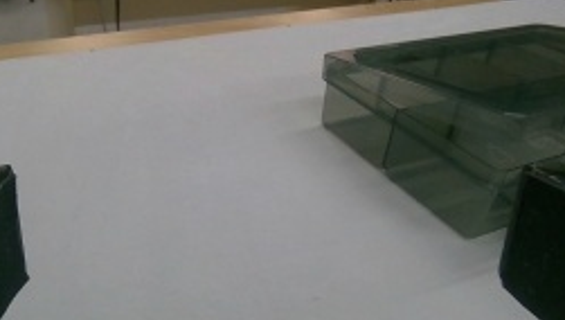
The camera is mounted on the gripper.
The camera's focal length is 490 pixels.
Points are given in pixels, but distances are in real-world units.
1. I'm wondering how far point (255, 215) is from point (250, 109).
11.5 cm
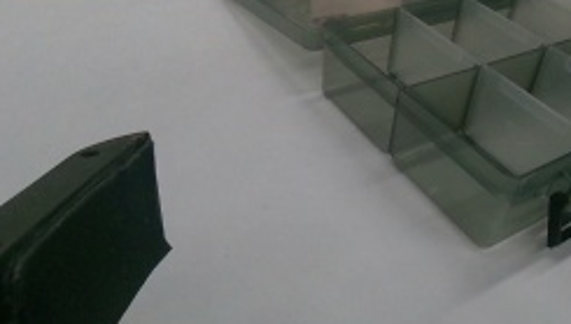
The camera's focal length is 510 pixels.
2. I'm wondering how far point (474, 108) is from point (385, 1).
15.6 cm
